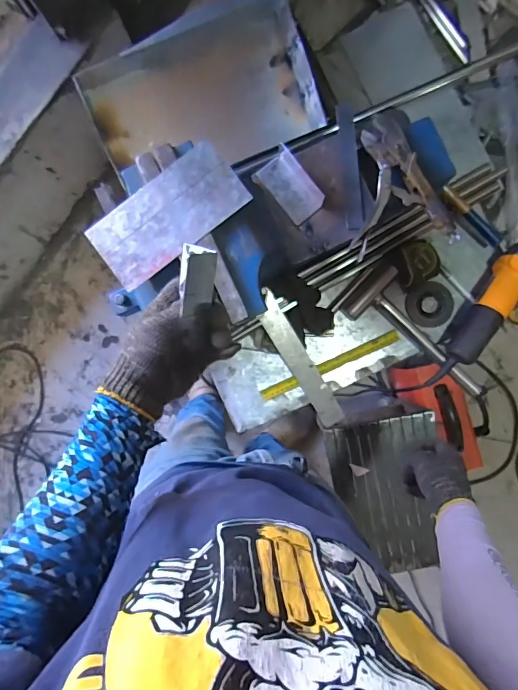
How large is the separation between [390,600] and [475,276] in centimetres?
65.5

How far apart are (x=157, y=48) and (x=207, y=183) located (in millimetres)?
374

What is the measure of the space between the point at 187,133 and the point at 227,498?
0.65 metres

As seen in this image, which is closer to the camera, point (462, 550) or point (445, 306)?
point (462, 550)

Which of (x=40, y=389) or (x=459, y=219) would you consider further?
(x=40, y=389)

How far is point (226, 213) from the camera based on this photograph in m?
0.56

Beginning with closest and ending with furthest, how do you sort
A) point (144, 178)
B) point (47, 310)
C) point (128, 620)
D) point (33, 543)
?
point (128, 620)
point (33, 543)
point (144, 178)
point (47, 310)

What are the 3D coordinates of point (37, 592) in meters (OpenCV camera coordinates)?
(-0.166, 0.186, 0.318)

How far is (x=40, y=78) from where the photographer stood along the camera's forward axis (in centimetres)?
96.8

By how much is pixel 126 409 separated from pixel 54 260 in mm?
1118

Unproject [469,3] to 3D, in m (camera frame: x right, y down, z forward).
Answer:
(0.636, -1.033, 1.283)

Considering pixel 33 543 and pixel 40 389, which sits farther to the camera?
pixel 40 389

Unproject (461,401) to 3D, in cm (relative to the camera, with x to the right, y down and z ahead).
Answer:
(54.8, 15.2, 114.9)

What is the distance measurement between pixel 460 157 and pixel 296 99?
33.1 cm

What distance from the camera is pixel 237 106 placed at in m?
0.78

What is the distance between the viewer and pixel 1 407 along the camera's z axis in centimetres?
135.0

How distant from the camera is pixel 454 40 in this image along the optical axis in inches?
51.09

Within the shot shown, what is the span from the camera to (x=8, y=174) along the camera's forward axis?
3.358 feet

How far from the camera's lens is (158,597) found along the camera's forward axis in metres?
0.28

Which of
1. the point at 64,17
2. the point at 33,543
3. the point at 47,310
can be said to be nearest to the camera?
the point at 33,543

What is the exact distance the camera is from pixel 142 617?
0.851ft

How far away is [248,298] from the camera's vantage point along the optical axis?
57.8 cm

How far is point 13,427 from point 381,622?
1.38 meters
